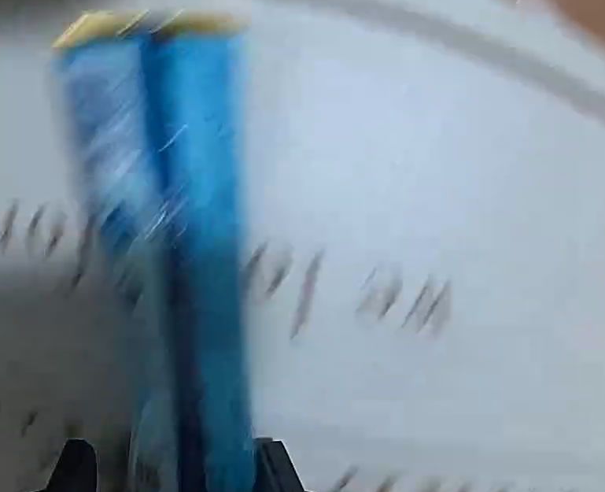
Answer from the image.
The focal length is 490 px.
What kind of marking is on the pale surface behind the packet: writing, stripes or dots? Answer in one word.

Writing

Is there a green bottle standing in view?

No, there isn't a green bottle in view.

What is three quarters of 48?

It's 36

How far is the blue packet at pixel x=185, y=308 from me, looking through this camera?

10.2 cm

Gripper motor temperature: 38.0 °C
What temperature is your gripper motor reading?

My gripper motor is reading 38.0 °C.

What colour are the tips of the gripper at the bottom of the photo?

The gripper tips are black.

